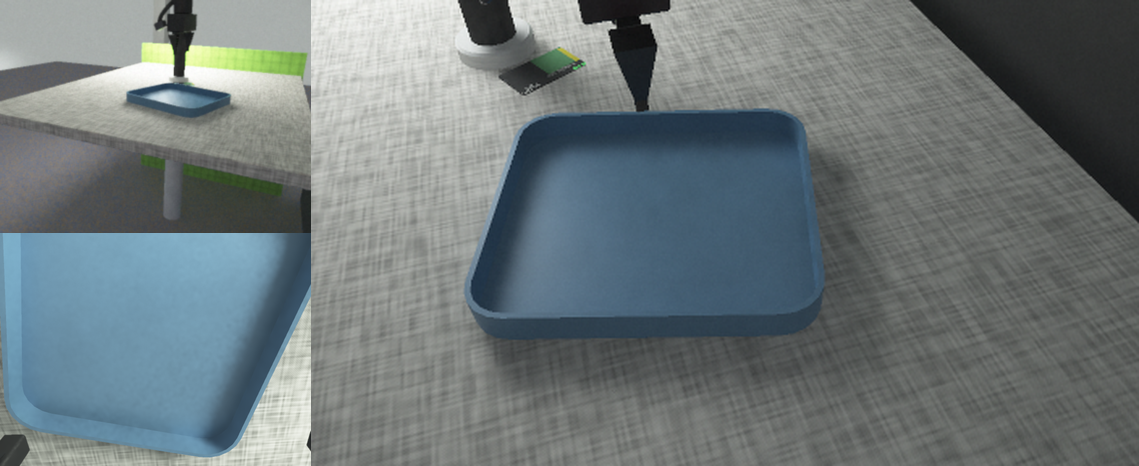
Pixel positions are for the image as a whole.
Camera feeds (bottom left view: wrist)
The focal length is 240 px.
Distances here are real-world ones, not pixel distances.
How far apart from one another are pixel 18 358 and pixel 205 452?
0.22 metres

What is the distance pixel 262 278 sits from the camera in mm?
210

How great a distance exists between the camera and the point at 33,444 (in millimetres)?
302

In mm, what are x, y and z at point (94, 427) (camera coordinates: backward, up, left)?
(-272, -88, 69)

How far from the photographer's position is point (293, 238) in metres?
0.20

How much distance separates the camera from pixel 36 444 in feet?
0.99

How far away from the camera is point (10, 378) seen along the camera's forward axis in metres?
0.23

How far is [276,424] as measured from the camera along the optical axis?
285 mm

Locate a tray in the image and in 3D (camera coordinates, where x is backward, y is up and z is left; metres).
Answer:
(152, 319), at (-0.228, 0.029, 0.003)

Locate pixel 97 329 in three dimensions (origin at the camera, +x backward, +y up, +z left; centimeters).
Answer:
(-23.4, 1.9, 5.7)

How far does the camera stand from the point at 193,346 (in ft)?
0.79

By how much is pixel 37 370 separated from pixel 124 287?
130 millimetres

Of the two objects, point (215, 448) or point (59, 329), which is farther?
point (215, 448)

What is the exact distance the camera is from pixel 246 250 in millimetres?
201

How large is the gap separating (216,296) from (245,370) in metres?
0.09

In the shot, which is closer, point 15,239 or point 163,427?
point 15,239

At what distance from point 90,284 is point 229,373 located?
0.17 m
